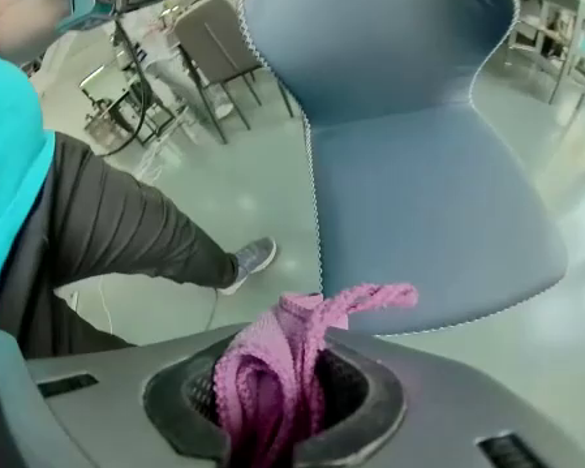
Depth of the point at (153,159) from the viewer (millimeters)?
1764

Distance of the seat located at (434,220) from the lens (millimeters)?
234

Camera distance of the point at (274,61) (millimeters)?
241

Of the two, the point at (207,322) and the point at (400,90), which one is farther back?
point at (207,322)

Tell which is farther away: the point at (186,288) or the point at (443,141).
point at (186,288)

Could you estimate how far the point at (227,196) is from the camera (millimeters)?
1040

If I drew a straight line from the seat located at (434,220) to the point at (443,141), how long would it be (millimeters)?
160

